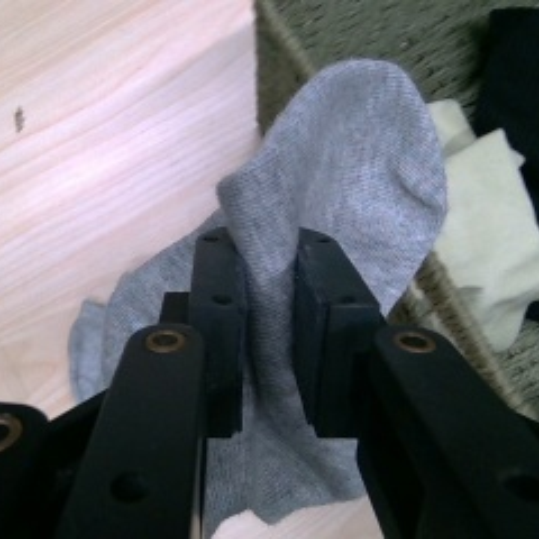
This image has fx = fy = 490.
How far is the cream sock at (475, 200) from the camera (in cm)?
26.8
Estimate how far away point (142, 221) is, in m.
0.295
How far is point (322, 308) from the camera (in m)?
0.083
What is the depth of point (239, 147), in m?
0.295
